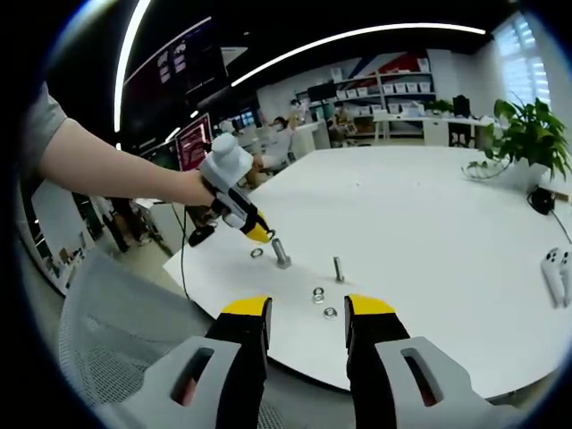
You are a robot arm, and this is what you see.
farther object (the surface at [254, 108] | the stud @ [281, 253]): The surface at [254, 108]
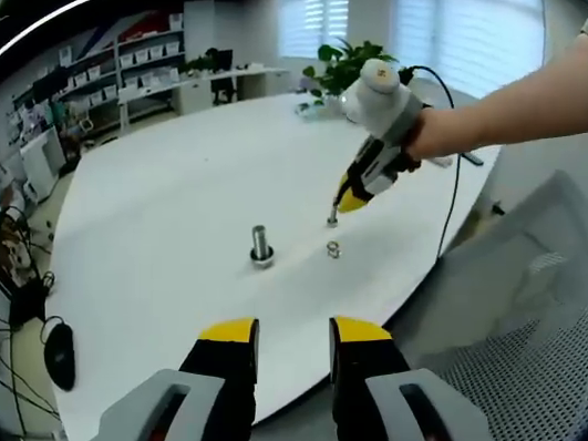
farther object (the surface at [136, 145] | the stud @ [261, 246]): The surface at [136, 145]
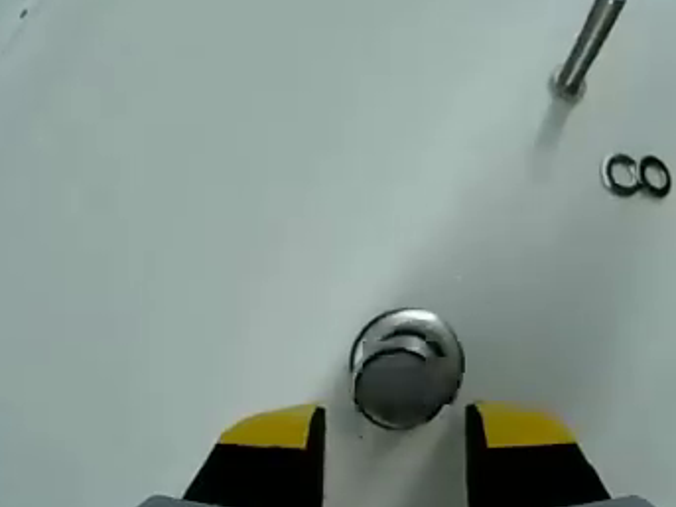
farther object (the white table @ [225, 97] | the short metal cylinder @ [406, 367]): The white table
